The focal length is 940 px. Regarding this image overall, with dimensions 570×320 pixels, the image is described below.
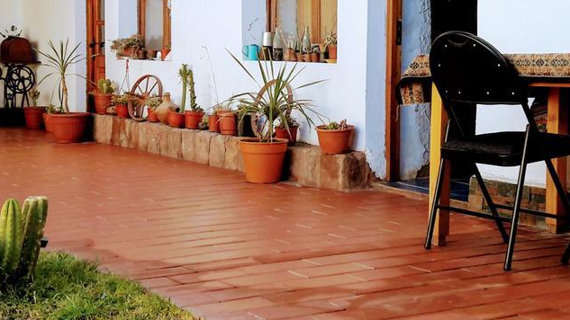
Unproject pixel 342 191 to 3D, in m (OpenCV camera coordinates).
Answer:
(0.33, 0.18, 5.51)

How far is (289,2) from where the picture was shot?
6.59 meters

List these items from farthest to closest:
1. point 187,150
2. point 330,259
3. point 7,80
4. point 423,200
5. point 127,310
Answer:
1. point 7,80
2. point 187,150
3. point 423,200
4. point 330,259
5. point 127,310

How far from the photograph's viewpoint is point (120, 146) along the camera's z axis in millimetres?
8119

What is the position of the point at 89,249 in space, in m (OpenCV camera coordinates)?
(-0.80, 0.37, 3.84)

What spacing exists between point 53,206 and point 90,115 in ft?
12.8

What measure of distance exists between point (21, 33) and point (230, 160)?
5455mm

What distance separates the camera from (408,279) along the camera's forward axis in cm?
337

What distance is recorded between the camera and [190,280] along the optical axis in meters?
3.32

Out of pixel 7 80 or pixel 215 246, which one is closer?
pixel 215 246

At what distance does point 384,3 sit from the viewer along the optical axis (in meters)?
5.58

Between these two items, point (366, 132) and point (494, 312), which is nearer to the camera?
point (494, 312)

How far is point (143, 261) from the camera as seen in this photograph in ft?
11.9

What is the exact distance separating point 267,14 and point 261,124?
0.85m

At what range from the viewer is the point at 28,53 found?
1062 cm

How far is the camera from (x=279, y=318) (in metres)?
2.84

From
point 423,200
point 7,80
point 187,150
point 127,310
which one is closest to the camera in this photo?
point 127,310

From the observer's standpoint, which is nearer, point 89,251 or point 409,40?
point 89,251

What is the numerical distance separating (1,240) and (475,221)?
2.39 m

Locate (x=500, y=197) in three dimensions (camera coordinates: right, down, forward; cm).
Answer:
(105, 18, 464)

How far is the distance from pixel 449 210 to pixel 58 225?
71.3 inches

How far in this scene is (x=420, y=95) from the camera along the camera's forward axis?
407 centimetres

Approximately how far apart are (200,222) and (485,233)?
131 centimetres
